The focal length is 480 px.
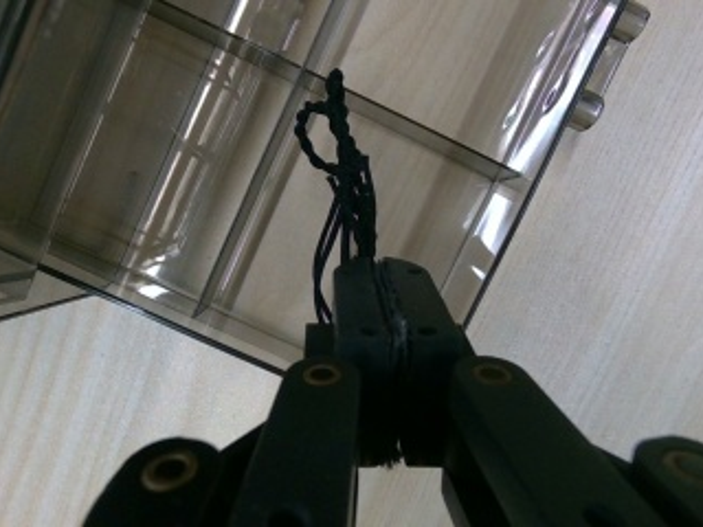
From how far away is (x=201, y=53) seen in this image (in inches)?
5.51

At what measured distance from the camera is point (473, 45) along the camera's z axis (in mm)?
141

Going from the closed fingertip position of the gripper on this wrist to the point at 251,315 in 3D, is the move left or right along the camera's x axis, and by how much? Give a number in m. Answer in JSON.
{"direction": "left", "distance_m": 0.038}

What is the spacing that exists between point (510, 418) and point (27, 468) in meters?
0.168

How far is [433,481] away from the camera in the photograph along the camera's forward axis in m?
0.157

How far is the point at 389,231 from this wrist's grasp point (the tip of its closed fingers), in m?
0.038

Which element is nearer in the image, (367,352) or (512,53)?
(367,352)

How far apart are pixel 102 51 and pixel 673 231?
180 millimetres

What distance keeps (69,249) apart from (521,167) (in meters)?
0.142

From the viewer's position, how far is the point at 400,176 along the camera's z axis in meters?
0.145

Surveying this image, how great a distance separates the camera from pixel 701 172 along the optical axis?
146 mm

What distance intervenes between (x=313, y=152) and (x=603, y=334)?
10.7 cm

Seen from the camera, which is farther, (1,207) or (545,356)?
(545,356)

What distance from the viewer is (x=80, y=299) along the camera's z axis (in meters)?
0.150

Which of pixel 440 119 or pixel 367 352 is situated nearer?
pixel 367 352

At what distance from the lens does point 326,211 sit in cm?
14.6

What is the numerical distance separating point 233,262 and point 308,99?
5.4 cm

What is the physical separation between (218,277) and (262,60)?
6.7 cm

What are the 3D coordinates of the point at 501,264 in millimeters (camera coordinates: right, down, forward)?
(46, 0, 148)

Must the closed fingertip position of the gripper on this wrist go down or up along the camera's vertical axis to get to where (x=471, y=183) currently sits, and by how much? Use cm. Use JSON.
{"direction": "up", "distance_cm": 3.2}

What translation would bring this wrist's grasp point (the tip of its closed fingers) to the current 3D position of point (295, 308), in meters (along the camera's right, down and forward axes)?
(-0.024, 0.007, 0.036)

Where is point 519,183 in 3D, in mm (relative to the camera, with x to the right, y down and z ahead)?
(51, -24, 146)

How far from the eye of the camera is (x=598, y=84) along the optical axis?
0.134 m

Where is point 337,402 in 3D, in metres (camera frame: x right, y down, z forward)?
(-0.002, 0.019, 0.065)

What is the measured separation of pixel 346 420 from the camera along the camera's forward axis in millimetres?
62
